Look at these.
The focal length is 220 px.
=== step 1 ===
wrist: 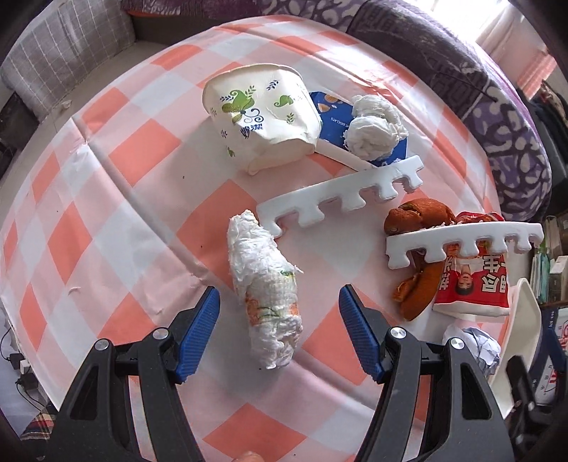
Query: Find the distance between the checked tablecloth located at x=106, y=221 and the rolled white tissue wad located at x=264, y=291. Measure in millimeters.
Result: 141
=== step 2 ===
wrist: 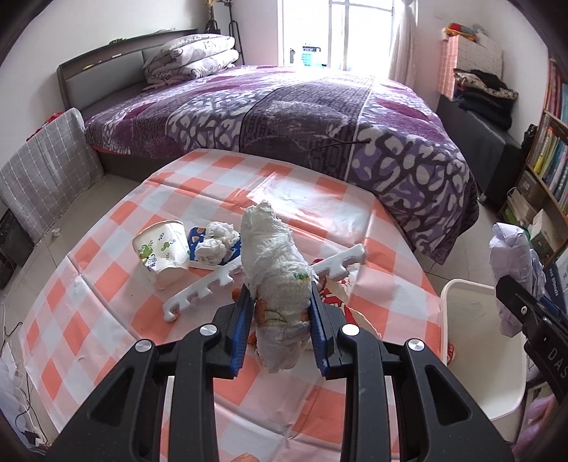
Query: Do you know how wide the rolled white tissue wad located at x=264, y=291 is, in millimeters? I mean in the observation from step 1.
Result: 32
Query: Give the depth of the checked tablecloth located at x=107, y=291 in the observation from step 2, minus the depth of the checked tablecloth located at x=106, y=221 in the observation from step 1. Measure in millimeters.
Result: 110
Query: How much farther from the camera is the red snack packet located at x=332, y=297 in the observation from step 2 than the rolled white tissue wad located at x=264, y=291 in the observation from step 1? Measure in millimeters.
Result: 86
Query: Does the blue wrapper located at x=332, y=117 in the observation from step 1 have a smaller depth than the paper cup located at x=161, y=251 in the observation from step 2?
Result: Yes.
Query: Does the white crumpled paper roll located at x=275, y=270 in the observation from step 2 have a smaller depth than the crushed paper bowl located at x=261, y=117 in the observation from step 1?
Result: Yes.
